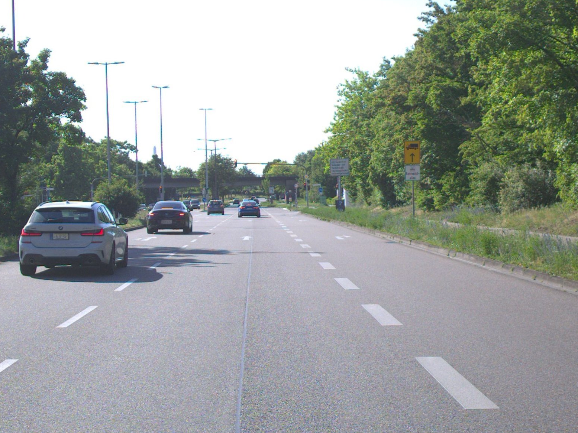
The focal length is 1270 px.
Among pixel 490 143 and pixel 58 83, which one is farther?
pixel 490 143

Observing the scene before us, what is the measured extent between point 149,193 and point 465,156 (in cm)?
1962

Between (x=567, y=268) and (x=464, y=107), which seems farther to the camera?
(x=464, y=107)

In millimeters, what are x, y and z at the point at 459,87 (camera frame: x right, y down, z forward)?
(8645, -6533, 64785)

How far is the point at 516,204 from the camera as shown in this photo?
50.8 m

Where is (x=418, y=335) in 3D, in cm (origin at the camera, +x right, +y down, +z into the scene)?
(145, 133, 1429)

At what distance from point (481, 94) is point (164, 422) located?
50.2 m

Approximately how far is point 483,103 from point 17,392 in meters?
49.0

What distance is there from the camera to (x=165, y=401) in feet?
31.7

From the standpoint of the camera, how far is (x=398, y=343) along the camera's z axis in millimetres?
13459

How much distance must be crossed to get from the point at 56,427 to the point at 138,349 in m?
4.48

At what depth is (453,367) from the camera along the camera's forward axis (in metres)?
11.6

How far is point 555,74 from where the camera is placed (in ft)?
132

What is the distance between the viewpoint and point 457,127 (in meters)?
65.4

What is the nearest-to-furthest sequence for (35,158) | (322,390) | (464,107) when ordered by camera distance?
1. (322,390)
2. (35,158)
3. (464,107)

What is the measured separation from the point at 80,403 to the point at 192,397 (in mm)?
894

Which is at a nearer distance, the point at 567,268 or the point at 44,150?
the point at 567,268

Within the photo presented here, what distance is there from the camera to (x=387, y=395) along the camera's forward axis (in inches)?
389

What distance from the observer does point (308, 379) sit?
1090 centimetres

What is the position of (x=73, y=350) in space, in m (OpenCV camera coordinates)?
(-2.19, 1.36, 12.92)

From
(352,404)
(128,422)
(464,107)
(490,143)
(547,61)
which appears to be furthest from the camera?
(464,107)

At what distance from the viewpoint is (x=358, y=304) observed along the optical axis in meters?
18.4

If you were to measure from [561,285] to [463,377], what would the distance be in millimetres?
11060
